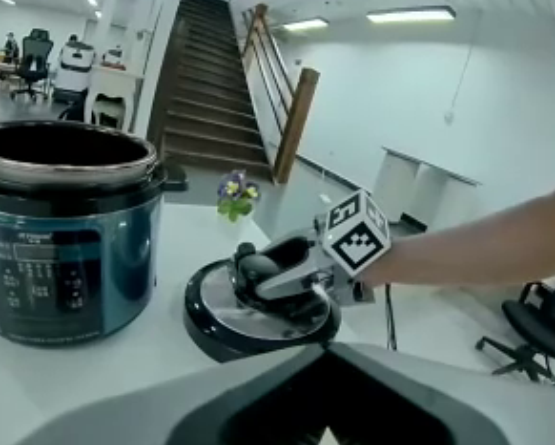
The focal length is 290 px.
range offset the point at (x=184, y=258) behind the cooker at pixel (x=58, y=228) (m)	0.33
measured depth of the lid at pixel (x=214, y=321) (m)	0.37
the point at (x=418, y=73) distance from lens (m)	2.97
